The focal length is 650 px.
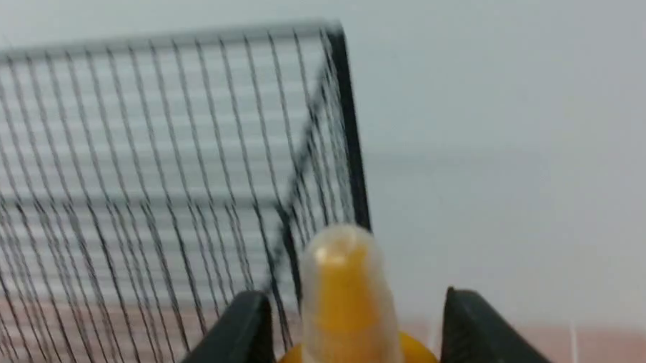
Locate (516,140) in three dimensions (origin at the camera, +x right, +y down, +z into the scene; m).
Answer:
(0.126, -0.027, 0.421)

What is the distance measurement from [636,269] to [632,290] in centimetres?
1.7

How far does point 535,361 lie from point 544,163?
1.170 ft

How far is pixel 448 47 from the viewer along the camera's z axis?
40.7cm

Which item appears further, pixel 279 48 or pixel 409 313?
pixel 409 313

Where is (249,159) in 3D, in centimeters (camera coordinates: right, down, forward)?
(-5.5, -1.6, 48.5)

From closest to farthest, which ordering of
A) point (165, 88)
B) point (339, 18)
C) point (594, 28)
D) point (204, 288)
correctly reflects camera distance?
point (594, 28)
point (339, 18)
point (165, 88)
point (204, 288)

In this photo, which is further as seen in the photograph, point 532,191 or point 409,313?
point 409,313

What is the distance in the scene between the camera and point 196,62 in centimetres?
46.6

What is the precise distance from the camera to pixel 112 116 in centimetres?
50.6

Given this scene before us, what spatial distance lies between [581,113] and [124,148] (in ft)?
1.108

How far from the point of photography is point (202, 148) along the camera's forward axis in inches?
19.41

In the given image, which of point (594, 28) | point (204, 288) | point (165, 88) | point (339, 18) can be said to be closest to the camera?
point (594, 28)

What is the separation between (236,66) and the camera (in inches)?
18.04

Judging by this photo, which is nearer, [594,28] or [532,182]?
[594,28]

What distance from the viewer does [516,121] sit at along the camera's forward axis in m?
0.415

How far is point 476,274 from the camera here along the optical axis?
0.475m

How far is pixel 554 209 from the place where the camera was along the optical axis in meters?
0.436

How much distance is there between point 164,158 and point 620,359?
14.39 inches

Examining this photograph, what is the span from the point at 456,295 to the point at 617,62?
1.060 ft

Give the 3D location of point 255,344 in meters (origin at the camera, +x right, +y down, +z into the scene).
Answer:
(-0.010, 0.025, 0.098)

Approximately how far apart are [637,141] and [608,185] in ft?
0.113

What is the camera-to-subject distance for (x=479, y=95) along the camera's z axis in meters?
0.415
